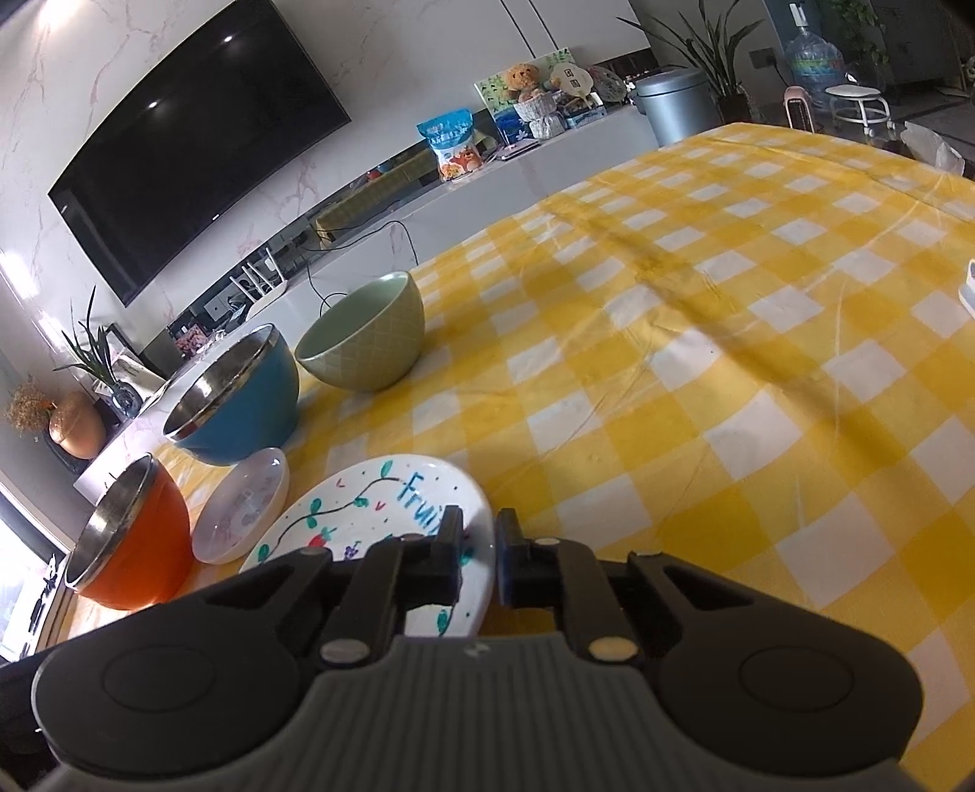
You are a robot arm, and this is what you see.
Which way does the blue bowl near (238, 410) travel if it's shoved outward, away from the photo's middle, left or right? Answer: Left.
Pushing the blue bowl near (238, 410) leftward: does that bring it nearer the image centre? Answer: No.
